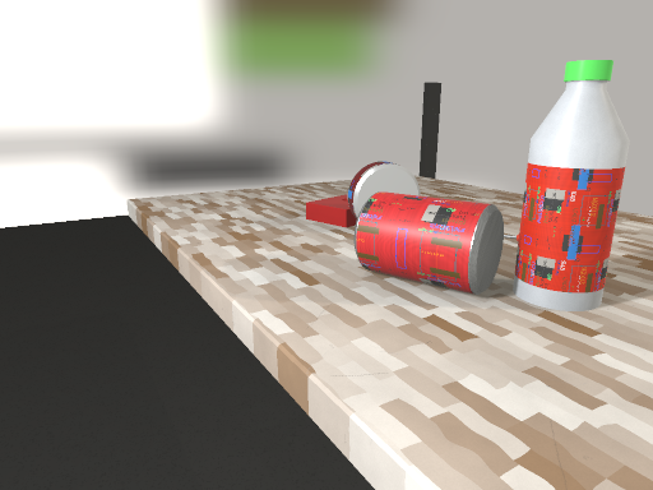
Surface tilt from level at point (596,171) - 89°
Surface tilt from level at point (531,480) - 0°
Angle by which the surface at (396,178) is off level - 90°
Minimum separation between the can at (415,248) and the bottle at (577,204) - 0.014 m
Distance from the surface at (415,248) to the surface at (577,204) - 0.119 m
